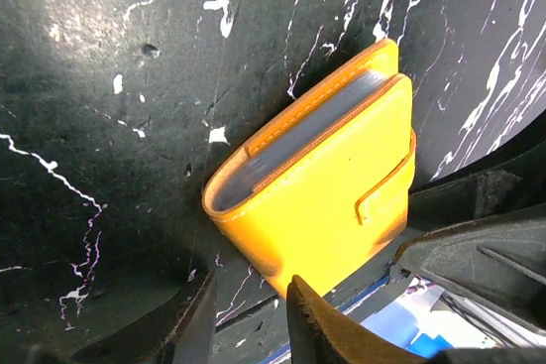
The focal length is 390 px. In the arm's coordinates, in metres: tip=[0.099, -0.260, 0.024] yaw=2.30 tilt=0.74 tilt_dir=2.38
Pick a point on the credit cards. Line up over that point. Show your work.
Credit cards: at (309, 129)
Spot straight below the gripper: (229, 264)
Gap right in the image ≈ 0.024 m
Gap up in the image ≈ 0.058 m
Image right, in the arm's axes = (cos(yaw), sin(yaw)) = (cos(2.30), sin(2.30)) = (-0.666, 0.746)
Image up, in the arm's axes = (-sin(yaw), cos(yaw)) = (-0.746, -0.666)
Move = gap right * image right + gap up * image up = 0.024 * (-0.666, 0.746) + 0.058 * (-0.746, -0.666) = (-0.059, -0.021) m
Target = tip + move = (0.099, -0.260) + (-0.059, -0.021) = (0.040, -0.281) m
Distance to move = sqrt((-0.059)^2 + (-0.021)^2) = 0.063 m
Lined up to begin with (within 0.02 m)? 0.063 >= 0.02, so no
